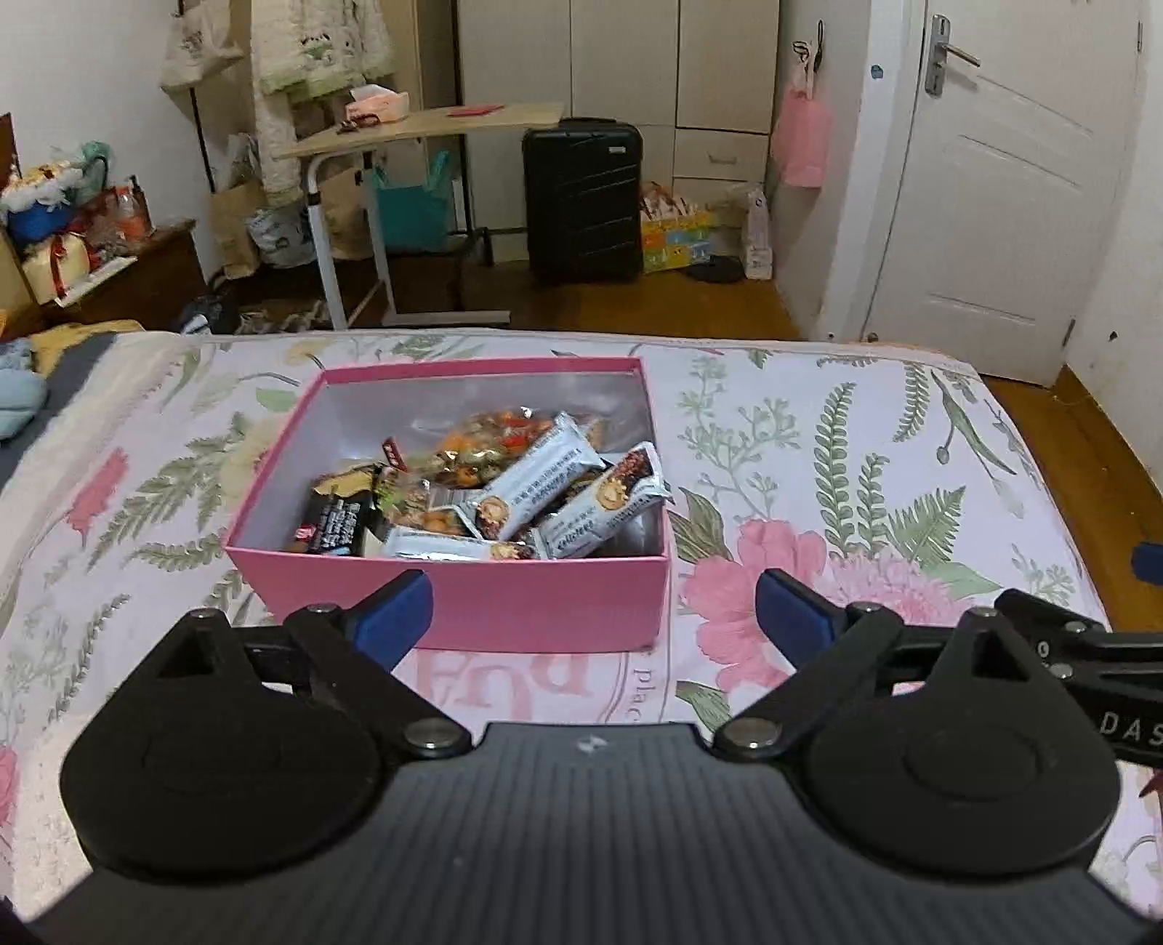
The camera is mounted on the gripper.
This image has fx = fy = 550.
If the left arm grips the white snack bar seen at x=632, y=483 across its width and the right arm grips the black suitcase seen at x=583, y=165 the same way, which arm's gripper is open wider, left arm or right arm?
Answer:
Right arm.
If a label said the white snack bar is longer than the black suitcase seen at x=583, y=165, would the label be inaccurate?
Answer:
Yes.
